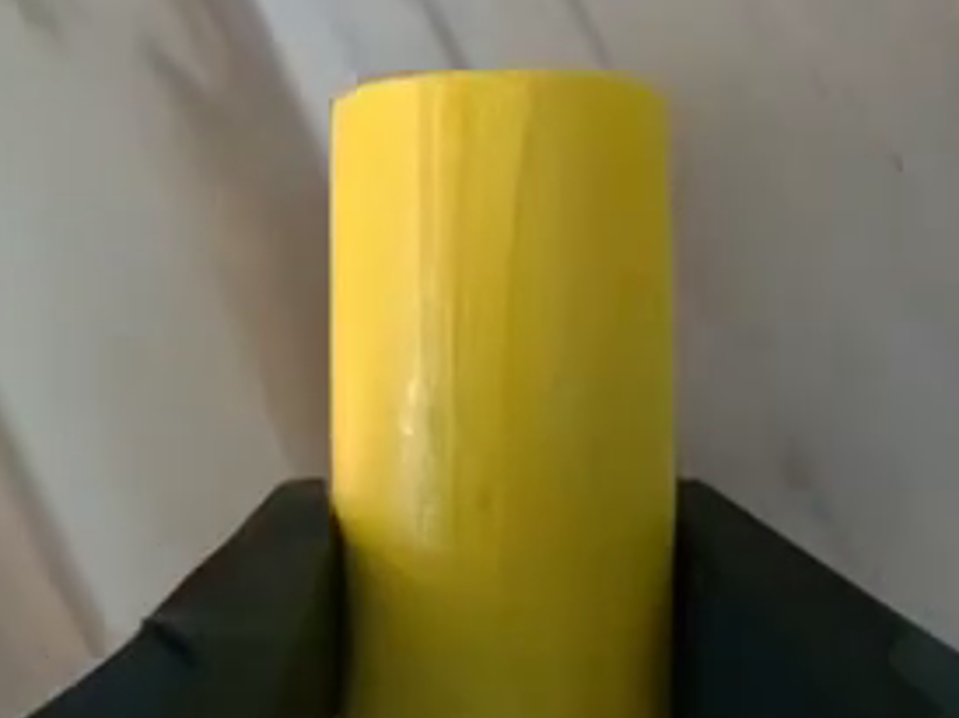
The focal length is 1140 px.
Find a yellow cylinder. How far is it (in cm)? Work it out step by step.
Pixel: (498, 166)
Endpoints: (334, 462), (673, 462)
Size in pixels = 673 − 334 = 339 px
Actual size ≈ 2.7 cm
Depth = focal length × actual size ÷ size in pixels = 1140 × 2.7 ÷ 339 = 9.1 cm
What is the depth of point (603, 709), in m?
0.087
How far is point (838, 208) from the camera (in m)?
0.119
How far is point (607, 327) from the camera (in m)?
0.088
